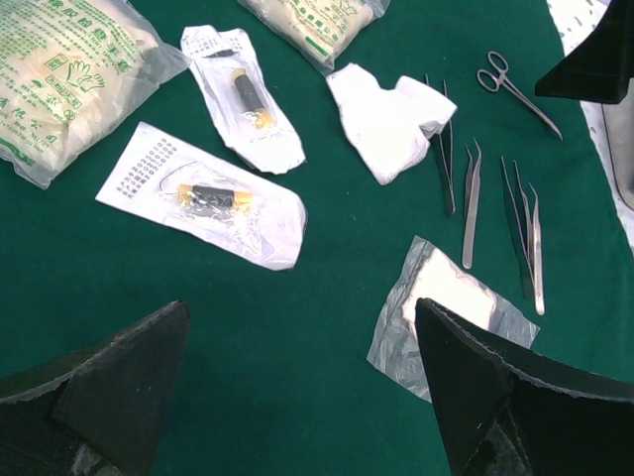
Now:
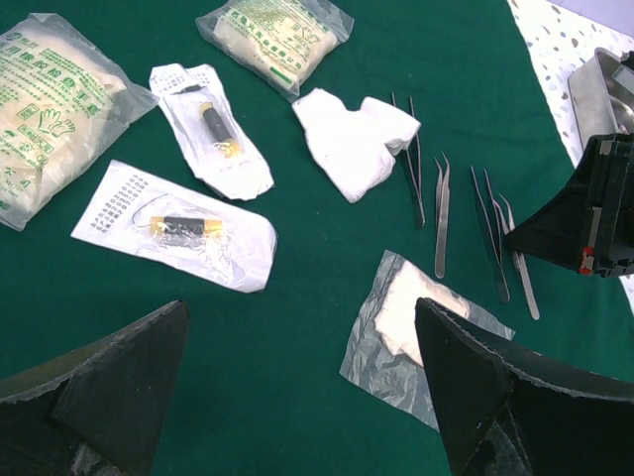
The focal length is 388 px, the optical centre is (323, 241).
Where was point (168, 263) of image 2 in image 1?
[196, 234]
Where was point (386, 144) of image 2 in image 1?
[421, 126]
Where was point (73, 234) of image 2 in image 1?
[98, 197]
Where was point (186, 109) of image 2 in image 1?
[218, 74]
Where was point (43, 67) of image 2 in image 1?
[72, 16]
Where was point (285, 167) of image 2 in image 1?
[317, 142]
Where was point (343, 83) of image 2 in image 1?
[377, 60]
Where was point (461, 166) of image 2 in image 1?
[492, 154]
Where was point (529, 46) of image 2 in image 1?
[561, 36]
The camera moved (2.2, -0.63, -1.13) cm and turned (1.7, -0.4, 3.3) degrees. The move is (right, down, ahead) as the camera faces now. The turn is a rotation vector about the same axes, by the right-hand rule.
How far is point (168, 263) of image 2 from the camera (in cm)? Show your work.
In image 1: (196, 234)
Lens distortion: small
Without the rotation = (196, 234) rotated by (-1.7, 0.4, -3.3) degrees = (199, 253)
Disparity in x = 199 - 168 = 31 px
Pixels from centre = 199 - 323 = -124 px
Depth = (focal length * move right - pixels from centre * move ahead) / disparity = (388 * 2.2 - (-124) * (-1.13)) / 31 = (853.6 - 140.12) / 31 = 713.48 / 31 = 23.0 cm
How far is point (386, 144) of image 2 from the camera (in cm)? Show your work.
In image 1: (421, 126)
Lens distortion: small
Without the rotation = (421, 126) rotated by (-1.7, 0.4, -3.3) degrees = (417, 133)
Disparity in x = 417 - 386 = 31 px
Pixels from centre = 417 - 323 = 94 px
Depth = (focal length * move right - pixels from centre * move ahead) / disparity = (388 * 2.2 - 94 * (-1.13)) / 31 = (853.6 - (-106.22)) / 31 = 959.82 / 31 = 31.0 cm
